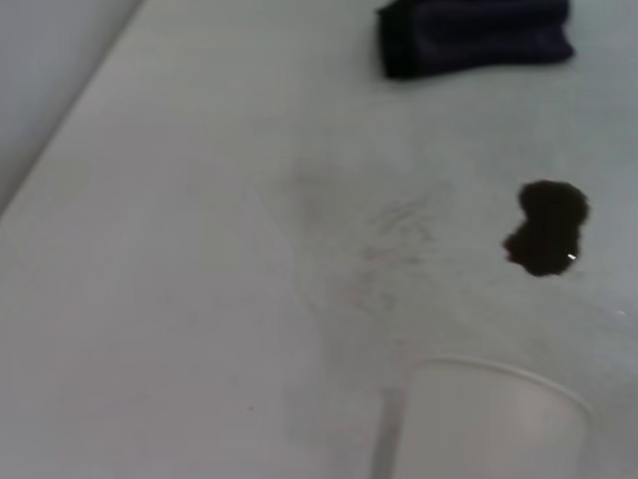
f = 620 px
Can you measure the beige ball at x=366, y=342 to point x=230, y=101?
The camera can't see the beige ball from here.

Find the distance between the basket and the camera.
I don't see the basket anywhere in the frame.

